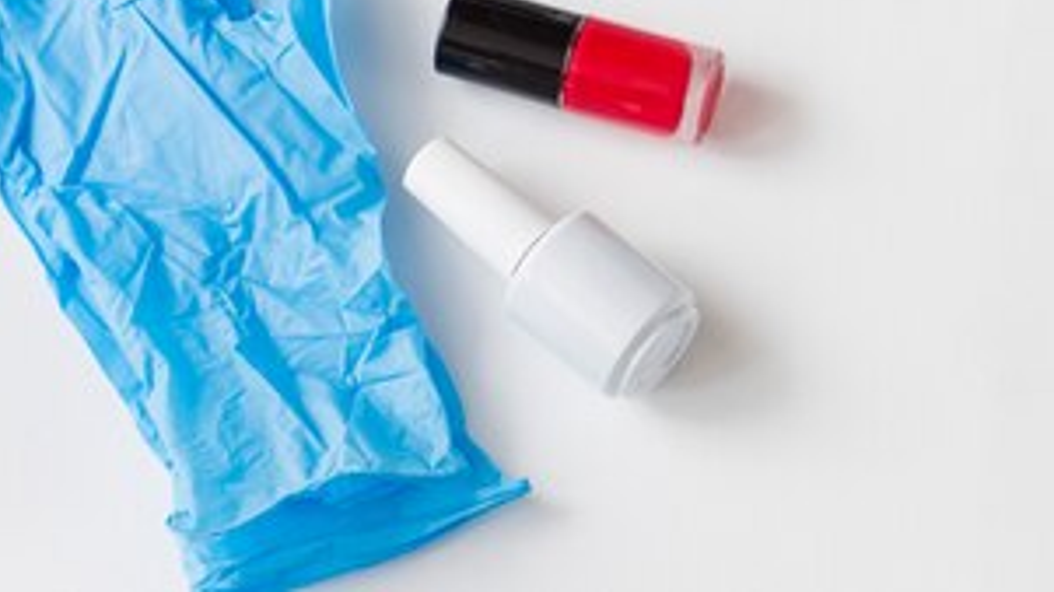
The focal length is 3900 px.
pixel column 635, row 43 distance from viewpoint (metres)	0.950
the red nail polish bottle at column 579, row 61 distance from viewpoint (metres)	0.949
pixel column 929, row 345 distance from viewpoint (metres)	0.942
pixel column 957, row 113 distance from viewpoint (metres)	0.957
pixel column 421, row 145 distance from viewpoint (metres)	0.962
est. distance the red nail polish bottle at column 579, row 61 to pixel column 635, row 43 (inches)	0.6
